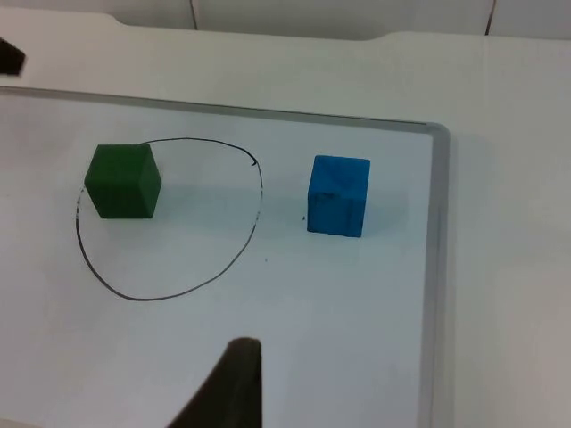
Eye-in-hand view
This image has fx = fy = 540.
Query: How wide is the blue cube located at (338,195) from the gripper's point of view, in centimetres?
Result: 4.8
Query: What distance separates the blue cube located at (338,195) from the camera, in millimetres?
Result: 440
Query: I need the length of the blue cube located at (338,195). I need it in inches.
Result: 2.7
